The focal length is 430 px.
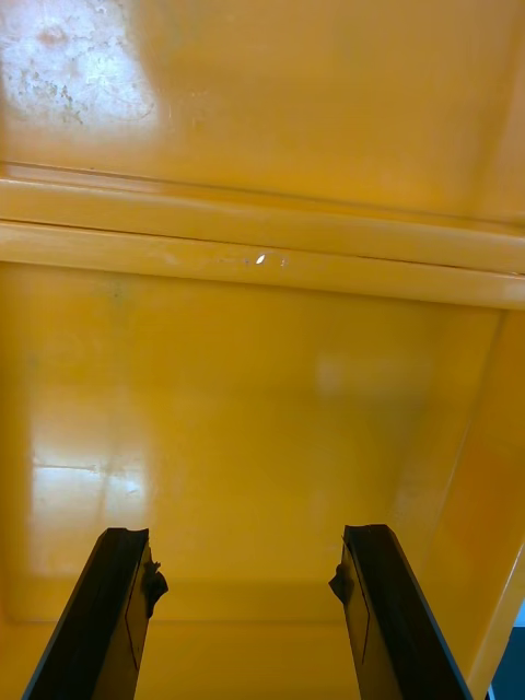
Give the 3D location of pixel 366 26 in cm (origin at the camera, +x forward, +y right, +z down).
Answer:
(20.0, 5.4, -14.7)

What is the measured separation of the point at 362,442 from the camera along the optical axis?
0.908ft

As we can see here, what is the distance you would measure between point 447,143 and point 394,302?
8.6 cm

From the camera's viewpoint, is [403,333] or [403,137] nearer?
[403,137]

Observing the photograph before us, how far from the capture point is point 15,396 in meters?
0.248

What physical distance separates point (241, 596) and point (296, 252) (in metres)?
0.267

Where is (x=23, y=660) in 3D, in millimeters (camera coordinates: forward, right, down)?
(285, -153, 215)

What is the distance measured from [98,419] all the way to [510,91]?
28.5 centimetres

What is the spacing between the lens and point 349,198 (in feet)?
0.741

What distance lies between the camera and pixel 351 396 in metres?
0.265

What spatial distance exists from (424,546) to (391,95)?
0.970ft

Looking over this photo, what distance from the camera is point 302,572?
12.22 inches

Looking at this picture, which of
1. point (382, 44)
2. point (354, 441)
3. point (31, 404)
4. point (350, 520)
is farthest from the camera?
point (350, 520)

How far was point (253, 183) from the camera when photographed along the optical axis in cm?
22.0

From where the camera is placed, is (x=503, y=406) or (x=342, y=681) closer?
(x=503, y=406)

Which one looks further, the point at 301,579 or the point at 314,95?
the point at 301,579

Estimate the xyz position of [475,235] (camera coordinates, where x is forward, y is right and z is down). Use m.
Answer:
(0.174, 0.091, -0.042)

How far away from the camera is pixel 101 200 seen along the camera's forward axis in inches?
6.24

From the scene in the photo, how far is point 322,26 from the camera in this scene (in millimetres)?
199

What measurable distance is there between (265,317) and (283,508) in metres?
0.135

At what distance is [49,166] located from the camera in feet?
0.690

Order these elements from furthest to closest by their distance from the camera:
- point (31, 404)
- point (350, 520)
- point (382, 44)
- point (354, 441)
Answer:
point (350, 520)
point (354, 441)
point (31, 404)
point (382, 44)

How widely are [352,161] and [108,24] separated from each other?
130mm
